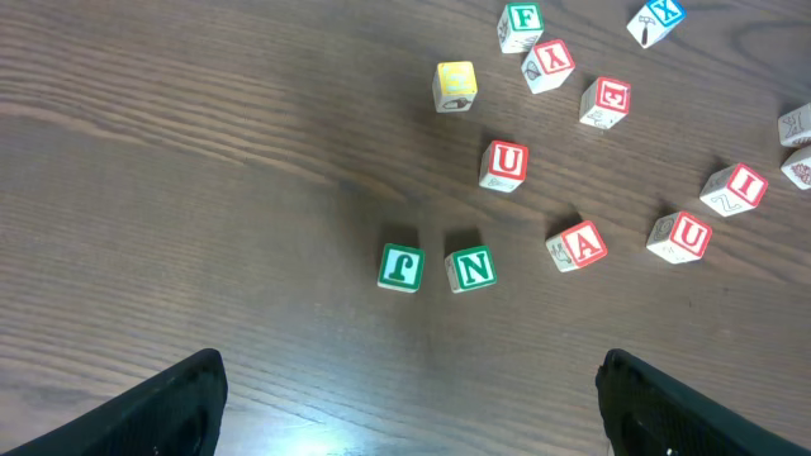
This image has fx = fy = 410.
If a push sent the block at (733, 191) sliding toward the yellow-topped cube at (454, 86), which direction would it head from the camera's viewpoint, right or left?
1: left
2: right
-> 1
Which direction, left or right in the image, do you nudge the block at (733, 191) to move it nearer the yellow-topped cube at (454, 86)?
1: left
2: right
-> 1
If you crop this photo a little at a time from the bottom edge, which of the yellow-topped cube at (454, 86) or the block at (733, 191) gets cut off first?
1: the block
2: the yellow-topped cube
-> 1
